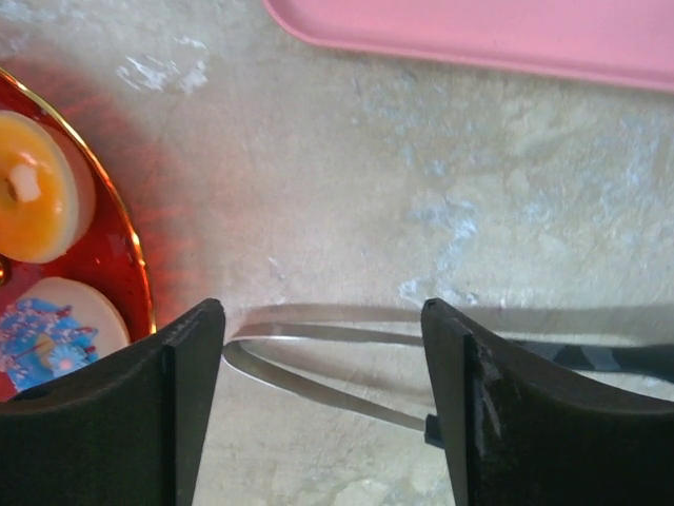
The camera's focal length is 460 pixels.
[request] How far in front of the tool tip does the iced doughnut seen at (22, 178) sit along the gripper's axis, ignoring sideways offset? Measure in millimeters.
[reply] 69 millimeters
[request] How distant is the pink tray seen at (627, 42) from the gripper fingertips? Measure in millimeters.
[reply] 159 millimeters
[request] Does aligning the hand with the iced doughnut seen at (22, 178) involve moving right? Return a boolean.
[reply] false
